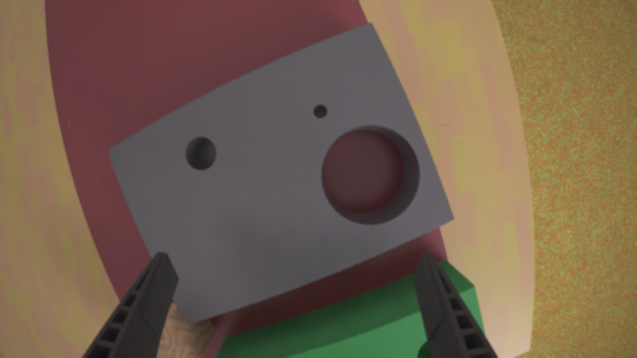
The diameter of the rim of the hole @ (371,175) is 5.3 centimeters.
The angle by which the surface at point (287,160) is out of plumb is 90°.
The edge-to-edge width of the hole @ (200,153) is 1.8 centimeters.
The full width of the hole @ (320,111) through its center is 0.7 centimeters.
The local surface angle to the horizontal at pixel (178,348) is 90°.
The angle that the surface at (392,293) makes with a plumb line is 0°.
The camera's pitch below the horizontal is 85°.
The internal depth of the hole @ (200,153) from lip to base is 1.7 centimeters.
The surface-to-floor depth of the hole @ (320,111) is 1.3 centimeters.
